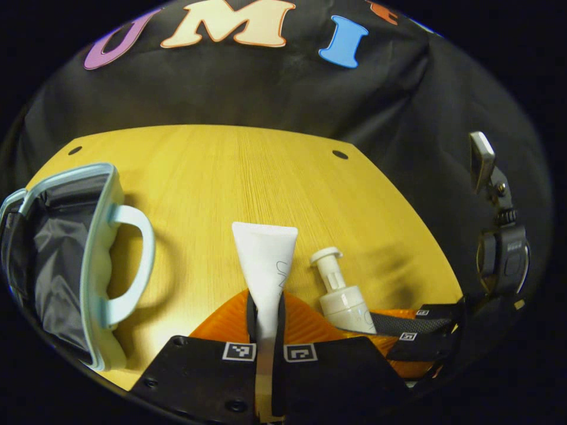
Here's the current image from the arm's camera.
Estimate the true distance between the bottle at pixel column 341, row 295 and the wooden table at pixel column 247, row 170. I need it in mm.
286 mm
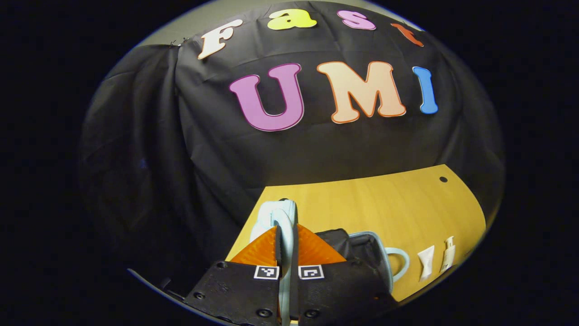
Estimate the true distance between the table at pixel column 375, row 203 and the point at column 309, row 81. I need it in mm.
579 mm
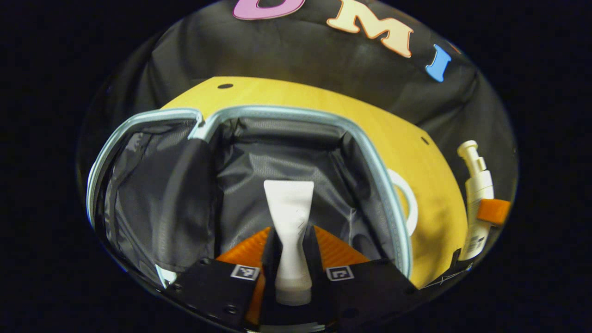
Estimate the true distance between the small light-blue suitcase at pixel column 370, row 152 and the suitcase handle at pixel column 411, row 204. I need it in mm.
112 mm
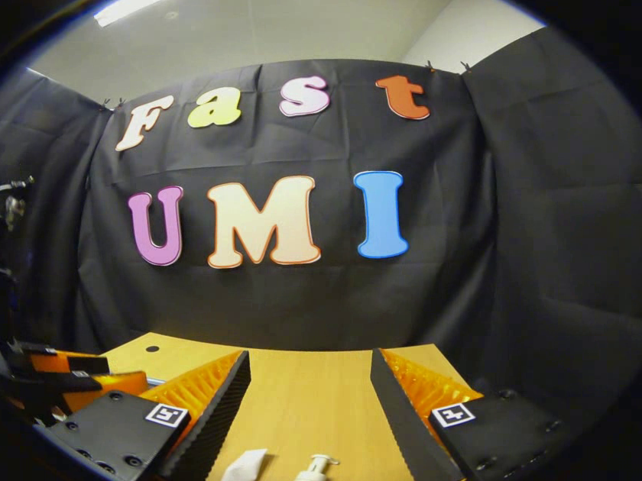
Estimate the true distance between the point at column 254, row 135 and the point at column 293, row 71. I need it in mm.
492 mm
